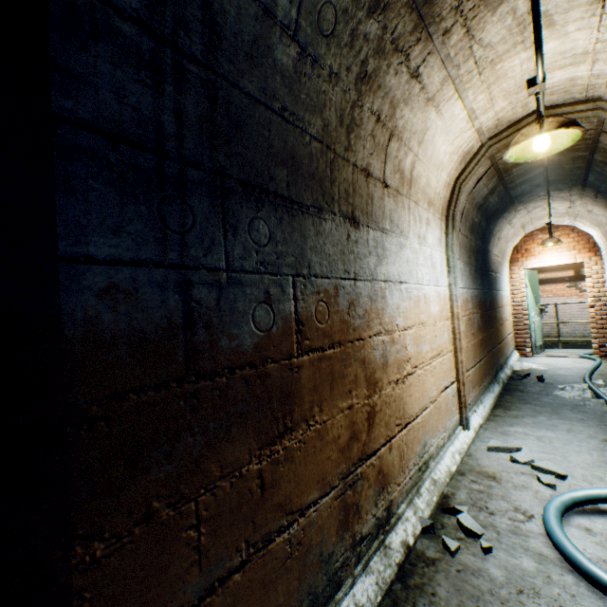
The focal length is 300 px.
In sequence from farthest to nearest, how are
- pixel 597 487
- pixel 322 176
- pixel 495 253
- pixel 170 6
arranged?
pixel 495 253
pixel 597 487
pixel 322 176
pixel 170 6

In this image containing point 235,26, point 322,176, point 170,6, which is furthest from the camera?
point 322,176

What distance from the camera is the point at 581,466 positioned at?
8.30ft

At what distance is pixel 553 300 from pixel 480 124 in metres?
10.9

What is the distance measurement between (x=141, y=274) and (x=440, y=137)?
8.54 ft

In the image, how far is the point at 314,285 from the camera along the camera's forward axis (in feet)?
4.58

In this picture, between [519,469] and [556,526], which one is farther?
[519,469]

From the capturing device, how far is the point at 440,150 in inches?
102

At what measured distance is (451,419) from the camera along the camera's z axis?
9.59ft

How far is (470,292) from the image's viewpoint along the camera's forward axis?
4012 millimetres

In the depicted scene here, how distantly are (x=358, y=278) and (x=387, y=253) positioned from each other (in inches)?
18.2

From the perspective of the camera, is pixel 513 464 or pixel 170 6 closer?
pixel 170 6

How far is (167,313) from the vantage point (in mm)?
859

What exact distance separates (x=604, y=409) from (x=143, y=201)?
5261 millimetres

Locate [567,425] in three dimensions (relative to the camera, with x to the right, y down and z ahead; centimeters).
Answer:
(291, 134, 334)

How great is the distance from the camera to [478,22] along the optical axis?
1762 mm

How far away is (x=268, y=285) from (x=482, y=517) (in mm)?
2159

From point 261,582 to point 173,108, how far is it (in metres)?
1.57

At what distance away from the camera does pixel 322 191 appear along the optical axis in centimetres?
150

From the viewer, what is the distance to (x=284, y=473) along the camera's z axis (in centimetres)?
116

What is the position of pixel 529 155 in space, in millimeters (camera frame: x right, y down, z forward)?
(1828, -1200, 2453)

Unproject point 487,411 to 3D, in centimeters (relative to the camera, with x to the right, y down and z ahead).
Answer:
(236, 138, 388)
